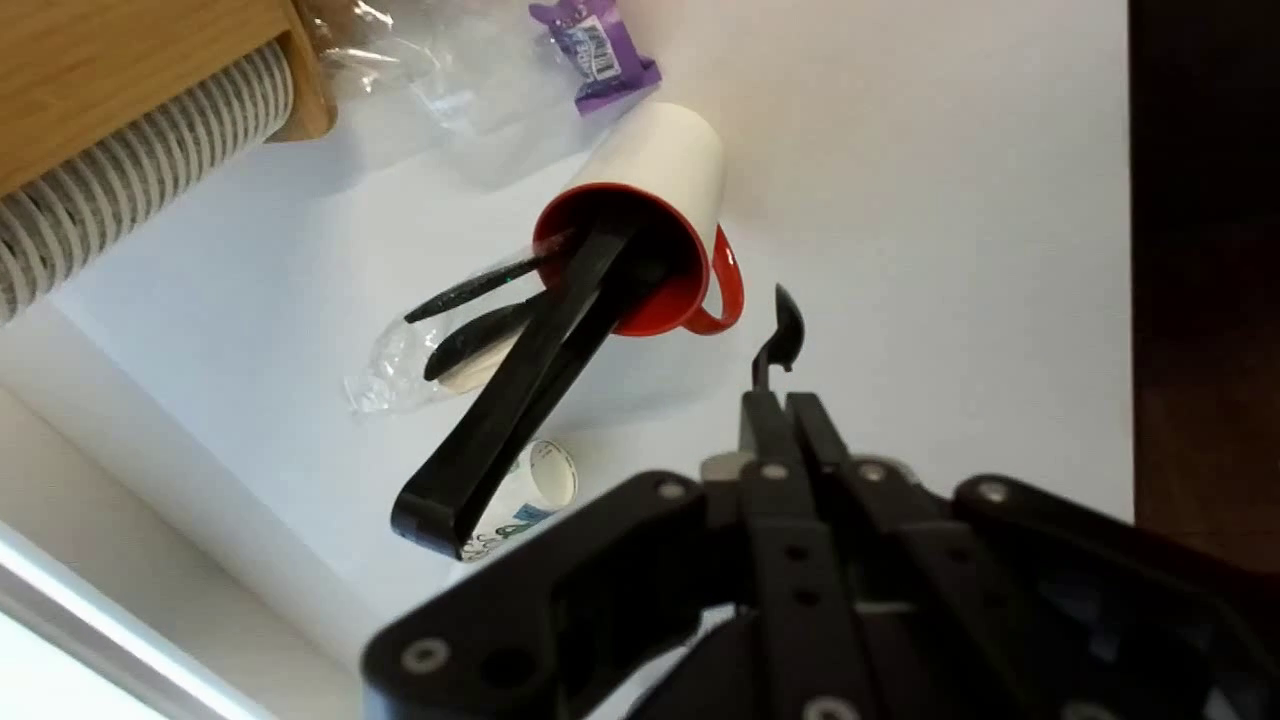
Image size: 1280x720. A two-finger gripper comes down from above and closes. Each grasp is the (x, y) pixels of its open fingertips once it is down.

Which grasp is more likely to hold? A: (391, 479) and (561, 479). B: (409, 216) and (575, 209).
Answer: A

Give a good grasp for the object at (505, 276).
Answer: [[405, 459], [518, 500]]

